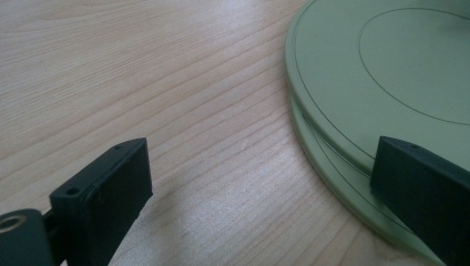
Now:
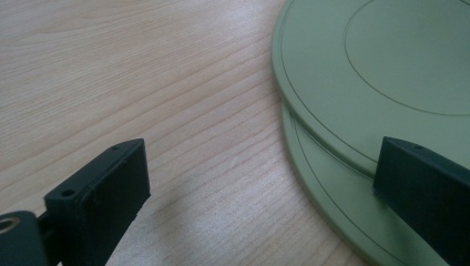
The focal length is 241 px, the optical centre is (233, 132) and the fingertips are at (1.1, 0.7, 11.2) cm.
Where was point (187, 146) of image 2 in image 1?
[197, 129]
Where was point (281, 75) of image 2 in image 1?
[292, 70]
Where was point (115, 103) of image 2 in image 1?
[123, 89]
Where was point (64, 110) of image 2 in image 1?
[71, 95]
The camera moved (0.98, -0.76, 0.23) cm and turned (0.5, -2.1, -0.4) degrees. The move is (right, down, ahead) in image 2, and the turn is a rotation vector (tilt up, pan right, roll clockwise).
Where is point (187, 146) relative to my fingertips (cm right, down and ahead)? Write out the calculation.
Match in image 1: (197, 129)
Lens distortion: small
Without the rotation = (197, 129) rotated by (-0.5, 2.1, 0.4) degrees = (206, 131)
Disparity in x = 206 - 187 = 19 px
Pixels from centre = 206 - 233 = -27 px
Depth = (focal length × move right - pixels from centre × move ahead) / disparity = (241 × 0.98 - (-27) × 0.23) / 19 = (236.18 - (-6.21)) / 19 = 242.39 / 19 = 12.8 cm
Right of the camera = (x - centre x) × depth / focal length = (187 - 233) × 12.8 / 241 = -2.4 cm
Down from the camera = (y - centre y) × depth / focal length = (146 - 132) × 12.8 / 241 = 0.7 cm
From the fingertips = (right, down, depth) - fingertips = (-2.4, 0.7, 12.8) - (1.1, 0.7, 11.2) = (-3.5, 0.0, 1.6) cm
Between the fingers? maybe
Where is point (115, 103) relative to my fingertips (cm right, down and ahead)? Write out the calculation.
Match in image 1: (123, 89)
Lens distortion: small
Without the rotation = (123, 89) rotated by (-0.5, 2.1, 0.4) degrees = (134, 91)
Disparity in x = 134 - 115 = 19 px
Pixels from centre = 134 - 233 = -99 px
Depth = (focal length × move right - pixels from centre × move ahead) / disparity = (241 × 0.98 - (-99) × 0.23) / 19 = (236.18 - (-22.77)) / 19 = 258.95 / 19 = 13.6 cm
Right of the camera = (x - centre x) × depth / focal length = (115 - 233) × 13.6 / 241 = -6.7 cm
Down from the camera = (y - centre y) × depth / focal length = (103 - 132) × 13.6 / 241 = -1.6 cm
From the fingertips = (right, down, depth) - fingertips = (-6.7, -1.6, 13.6) - (1.1, 0.7, 11.2) = (-7.8, -2.3, 2.4) cm
Between the fingers? no
